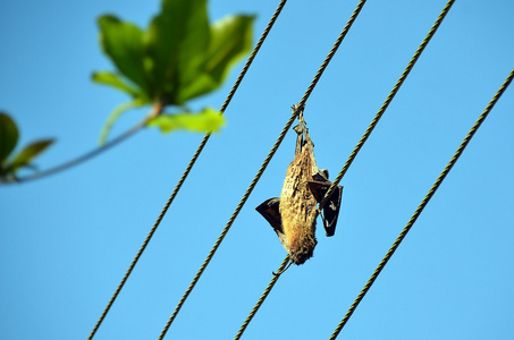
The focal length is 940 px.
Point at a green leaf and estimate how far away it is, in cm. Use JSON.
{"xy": [220, 54], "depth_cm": 95.2}
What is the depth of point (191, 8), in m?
0.945
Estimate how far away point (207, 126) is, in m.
0.952
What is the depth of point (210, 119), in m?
0.953
